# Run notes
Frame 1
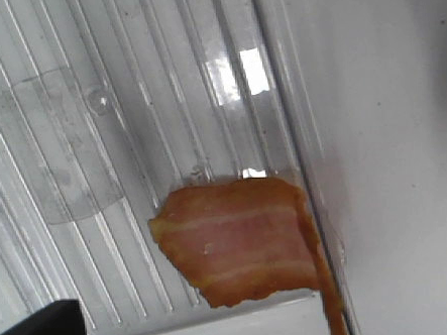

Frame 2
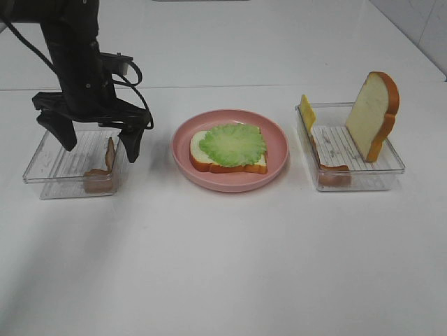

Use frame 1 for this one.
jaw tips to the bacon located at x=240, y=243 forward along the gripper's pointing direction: 6.3 cm
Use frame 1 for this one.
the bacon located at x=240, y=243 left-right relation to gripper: left
